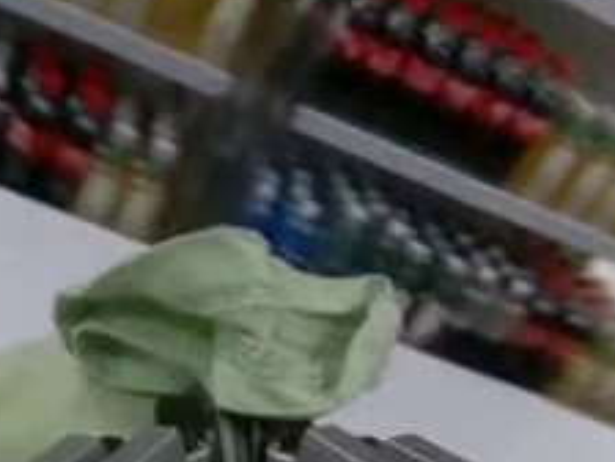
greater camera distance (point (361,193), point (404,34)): point (361,193)
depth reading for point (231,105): 1.40 metres
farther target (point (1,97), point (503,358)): point (503,358)
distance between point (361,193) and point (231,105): 0.40 metres
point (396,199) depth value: 1.80 metres
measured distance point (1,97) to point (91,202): 0.22 metres
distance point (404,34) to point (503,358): 0.68 metres
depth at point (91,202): 1.44 metres
